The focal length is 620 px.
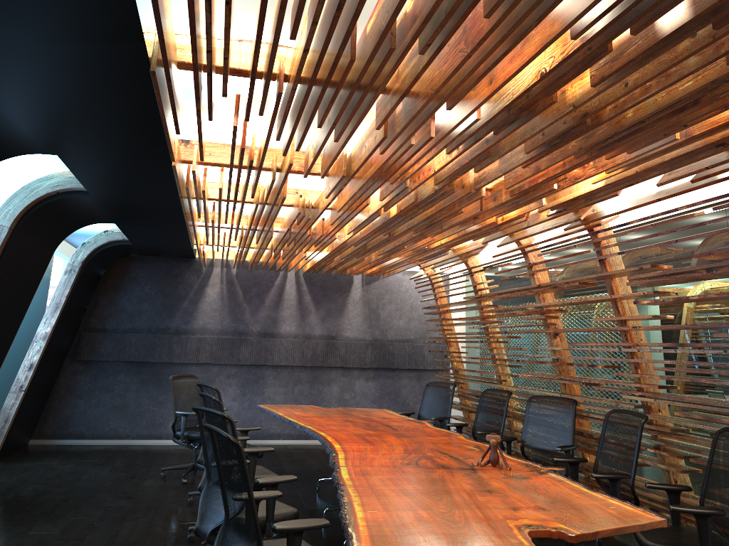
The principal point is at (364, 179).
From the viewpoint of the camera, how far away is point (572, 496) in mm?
3822

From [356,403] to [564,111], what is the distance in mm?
8917

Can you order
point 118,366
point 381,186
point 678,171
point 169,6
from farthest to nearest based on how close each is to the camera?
point 118,366
point 381,186
point 678,171
point 169,6

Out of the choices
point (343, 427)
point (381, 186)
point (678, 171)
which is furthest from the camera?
point (343, 427)

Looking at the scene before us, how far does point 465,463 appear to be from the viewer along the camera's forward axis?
190 inches

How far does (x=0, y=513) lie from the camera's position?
5.96 m

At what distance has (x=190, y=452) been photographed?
31.4 feet

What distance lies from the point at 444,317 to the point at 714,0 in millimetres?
8363

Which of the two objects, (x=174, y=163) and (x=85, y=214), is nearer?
(x=174, y=163)

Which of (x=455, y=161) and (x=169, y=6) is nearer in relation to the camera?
(x=169, y=6)

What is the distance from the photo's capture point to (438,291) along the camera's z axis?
10.2 meters

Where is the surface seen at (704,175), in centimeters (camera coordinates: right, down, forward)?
(228, -3, 418)

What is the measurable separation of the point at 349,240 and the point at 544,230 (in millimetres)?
2725

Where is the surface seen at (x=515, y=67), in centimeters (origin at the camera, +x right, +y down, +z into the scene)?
(70, -52, 289)

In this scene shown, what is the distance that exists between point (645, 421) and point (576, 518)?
1823 mm

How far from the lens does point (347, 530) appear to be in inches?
116

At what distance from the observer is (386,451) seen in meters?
5.26

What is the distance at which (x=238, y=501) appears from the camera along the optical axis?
328 cm

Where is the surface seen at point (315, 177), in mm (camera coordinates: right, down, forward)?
(-571, -25, 7314)

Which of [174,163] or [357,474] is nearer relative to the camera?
[357,474]

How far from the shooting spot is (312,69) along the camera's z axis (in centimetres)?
299

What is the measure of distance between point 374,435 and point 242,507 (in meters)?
3.22

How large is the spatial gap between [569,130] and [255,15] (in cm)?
199
